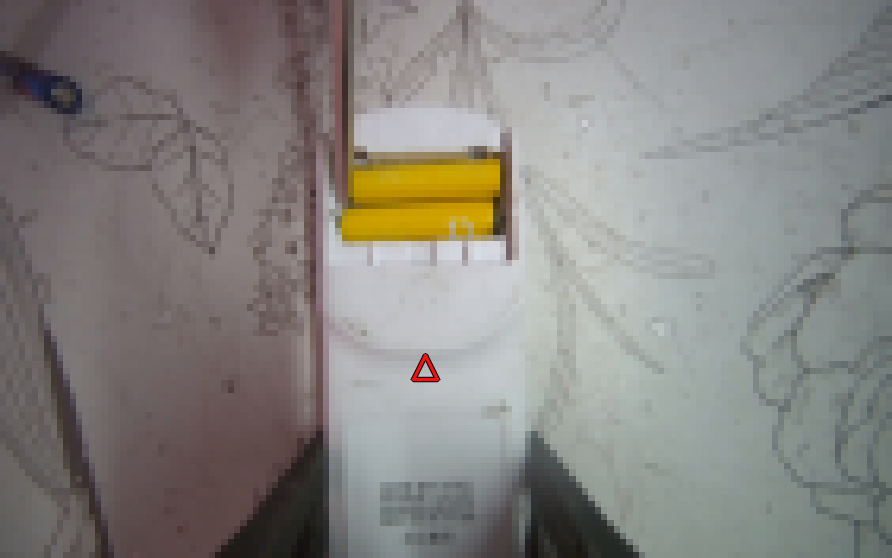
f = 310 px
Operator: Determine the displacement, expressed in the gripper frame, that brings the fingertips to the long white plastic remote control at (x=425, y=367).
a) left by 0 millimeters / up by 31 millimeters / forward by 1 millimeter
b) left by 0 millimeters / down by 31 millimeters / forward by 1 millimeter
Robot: a
